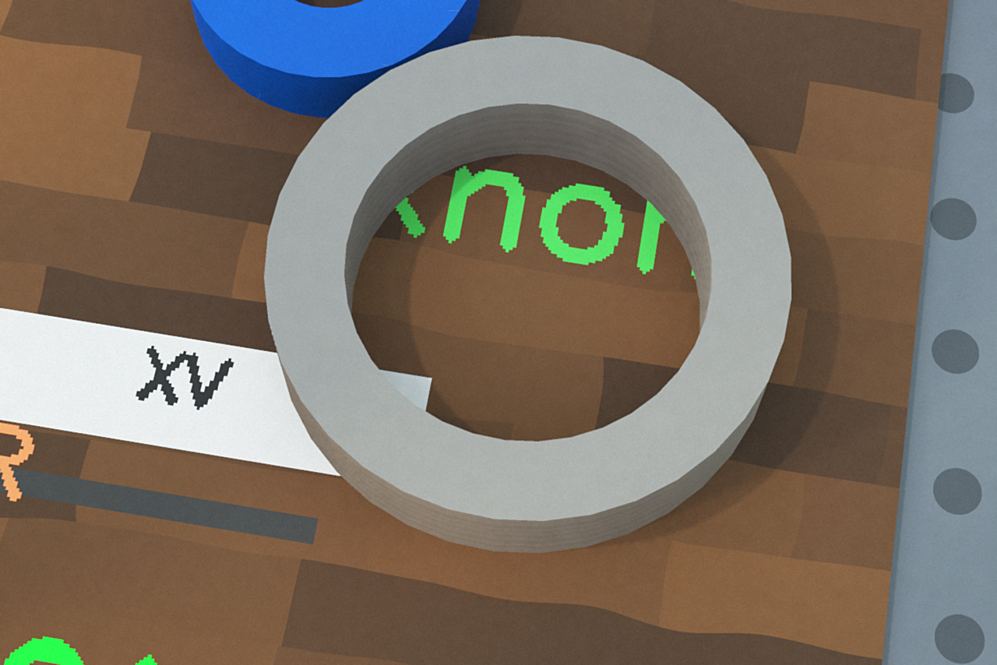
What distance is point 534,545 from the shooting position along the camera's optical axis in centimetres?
41.2

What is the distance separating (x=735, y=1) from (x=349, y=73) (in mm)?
94

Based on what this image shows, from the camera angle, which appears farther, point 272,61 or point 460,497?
point 272,61

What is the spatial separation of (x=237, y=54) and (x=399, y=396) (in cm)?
9.0

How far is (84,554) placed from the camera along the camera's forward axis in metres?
0.417

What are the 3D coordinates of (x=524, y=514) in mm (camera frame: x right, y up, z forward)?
(5, -36, 396)

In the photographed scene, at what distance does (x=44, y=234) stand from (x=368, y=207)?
0.074 meters

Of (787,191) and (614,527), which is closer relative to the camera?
(614,527)

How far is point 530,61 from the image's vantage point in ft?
1.420

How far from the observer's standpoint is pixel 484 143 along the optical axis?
0.444m

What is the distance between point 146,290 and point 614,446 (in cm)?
11.1

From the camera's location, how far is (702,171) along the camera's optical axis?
16.68 inches

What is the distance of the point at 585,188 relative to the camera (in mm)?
449

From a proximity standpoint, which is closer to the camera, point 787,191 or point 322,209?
point 322,209

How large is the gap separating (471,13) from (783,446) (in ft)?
0.396

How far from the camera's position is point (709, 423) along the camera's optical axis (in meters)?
0.403

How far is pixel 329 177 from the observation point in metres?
0.422

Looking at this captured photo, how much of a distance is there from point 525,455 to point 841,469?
7.2cm

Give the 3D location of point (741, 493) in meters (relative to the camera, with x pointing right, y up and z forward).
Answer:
(0.051, -0.034, 0.423)

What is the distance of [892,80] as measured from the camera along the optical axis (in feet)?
1.506

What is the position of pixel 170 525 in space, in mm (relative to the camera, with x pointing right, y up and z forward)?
(-68, -40, 419)
